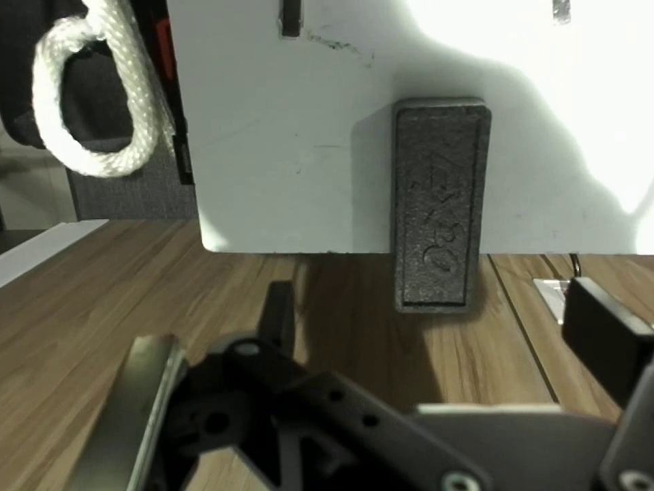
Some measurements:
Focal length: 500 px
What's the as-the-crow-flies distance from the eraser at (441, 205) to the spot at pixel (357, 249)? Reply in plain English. Best guess: 6.5 centimetres.
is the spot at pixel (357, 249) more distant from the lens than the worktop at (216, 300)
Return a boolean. false
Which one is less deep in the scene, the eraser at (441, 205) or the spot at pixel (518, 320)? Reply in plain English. Looks like the eraser at (441, 205).
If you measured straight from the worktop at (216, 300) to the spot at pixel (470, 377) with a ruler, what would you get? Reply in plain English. Looks like 43.8 centimetres.
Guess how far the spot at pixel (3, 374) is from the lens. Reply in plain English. The depth is 67.4 centimetres.
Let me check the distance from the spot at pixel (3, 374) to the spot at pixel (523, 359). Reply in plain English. I'd say 69.3 centimetres.
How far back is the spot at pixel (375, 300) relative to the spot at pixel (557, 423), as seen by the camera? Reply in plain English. Something like 74.9 centimetres.
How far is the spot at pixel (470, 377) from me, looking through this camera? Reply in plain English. Around 63.5 centimetres.
